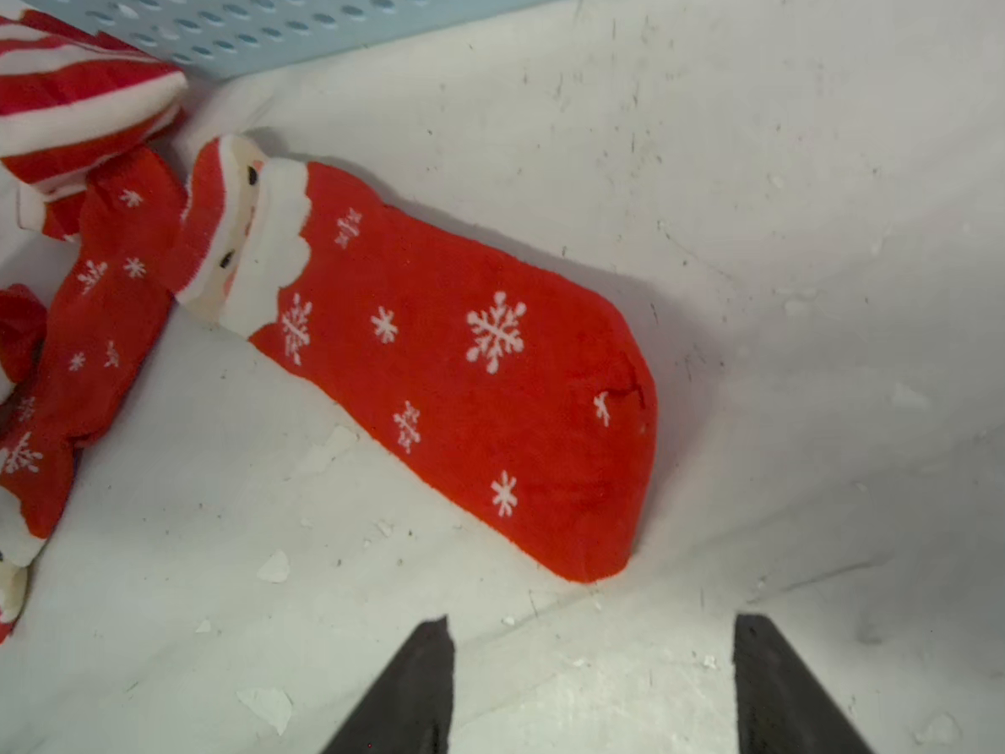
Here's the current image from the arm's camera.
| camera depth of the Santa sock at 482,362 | 19.3 cm. |
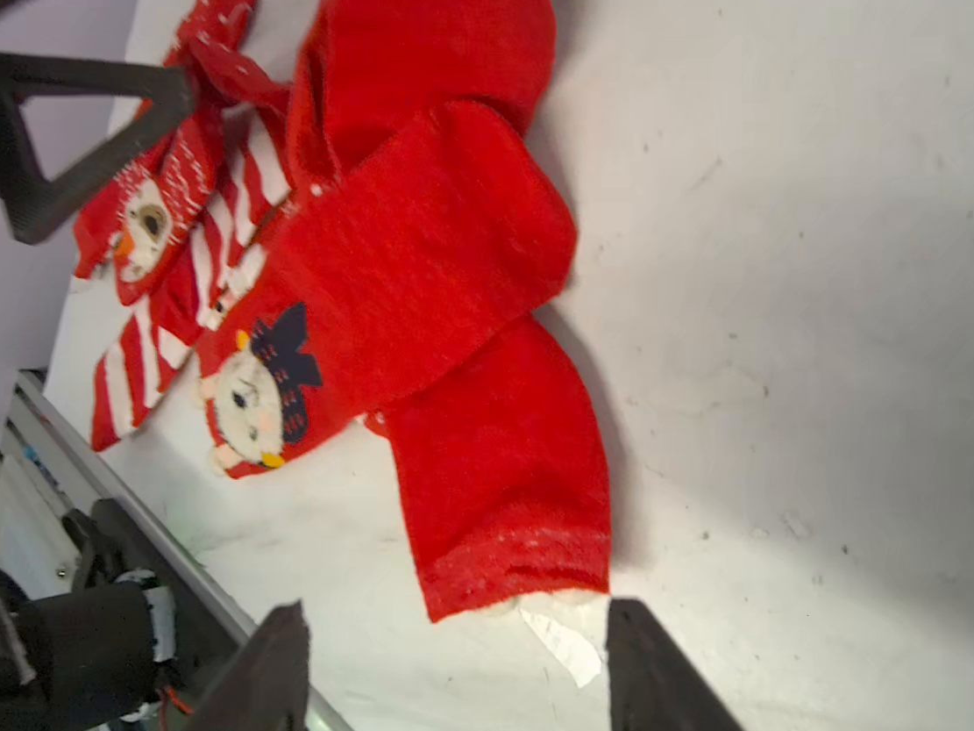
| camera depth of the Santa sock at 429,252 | 21.8 cm. |
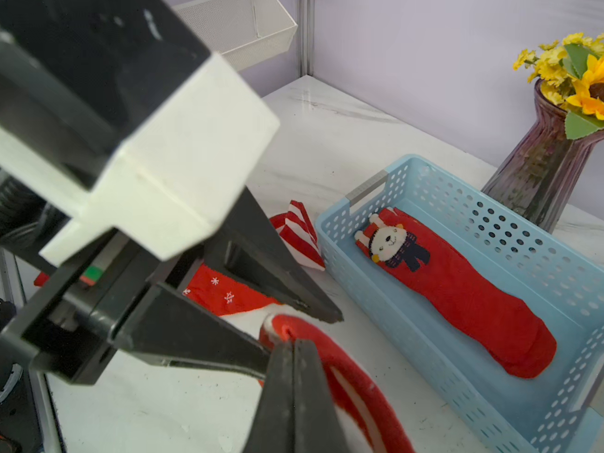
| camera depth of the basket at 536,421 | 31.8 cm. |
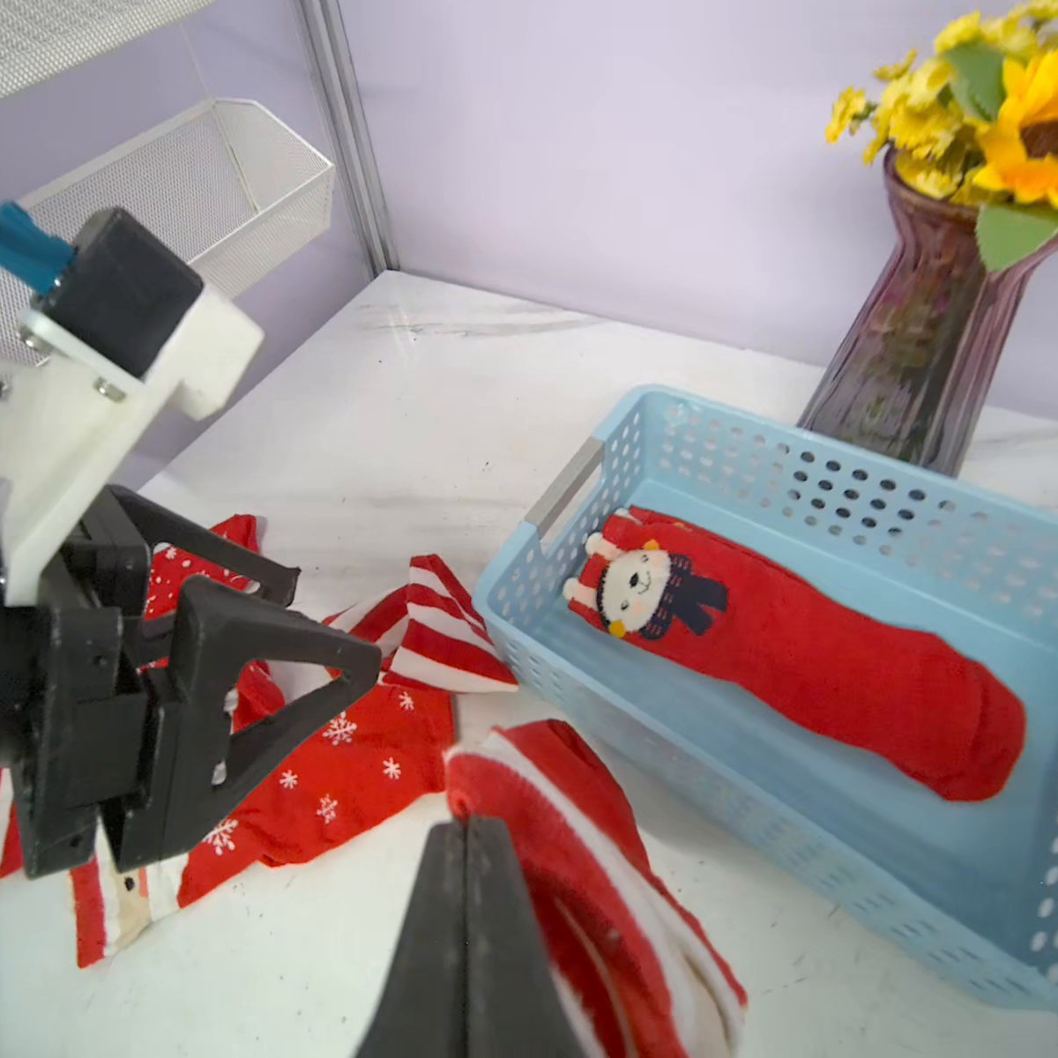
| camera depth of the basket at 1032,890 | 28.2 cm. |
